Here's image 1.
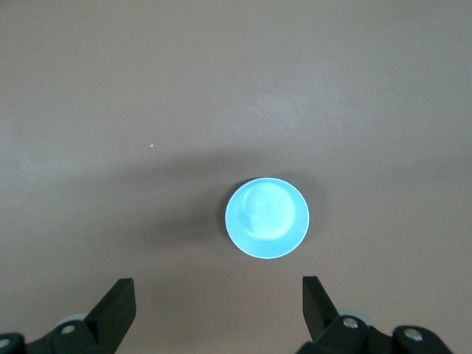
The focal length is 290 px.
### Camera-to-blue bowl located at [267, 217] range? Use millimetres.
Estimated at 450 mm.

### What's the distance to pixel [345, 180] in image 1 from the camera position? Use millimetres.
Looks like 440 mm.

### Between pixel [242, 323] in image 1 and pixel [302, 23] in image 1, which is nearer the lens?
The nearer one is pixel [302, 23] in image 1.

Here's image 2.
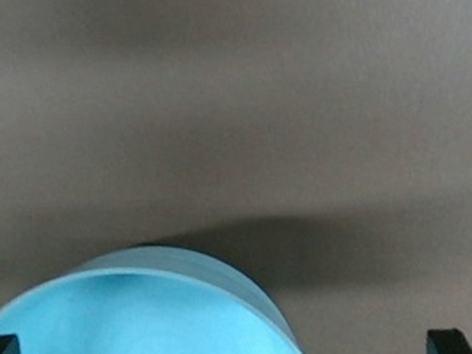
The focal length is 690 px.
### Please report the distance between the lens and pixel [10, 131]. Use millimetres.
Maybe 243 mm.

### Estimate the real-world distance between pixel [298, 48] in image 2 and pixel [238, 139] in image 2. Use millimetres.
It's about 37 mm.

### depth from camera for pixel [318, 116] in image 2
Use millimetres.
It's 233 mm away.

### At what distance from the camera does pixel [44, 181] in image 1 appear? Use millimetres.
Estimated at 455 mm.

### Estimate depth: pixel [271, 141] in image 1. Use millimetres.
436 mm.

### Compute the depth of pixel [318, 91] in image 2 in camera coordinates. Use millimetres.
I'd estimate 230 mm.

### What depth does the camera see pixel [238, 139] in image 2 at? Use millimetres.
237 mm from the camera.

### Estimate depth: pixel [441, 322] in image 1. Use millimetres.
Maybe 465 mm.

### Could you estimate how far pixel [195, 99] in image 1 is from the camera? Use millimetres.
I'd say 432 mm.

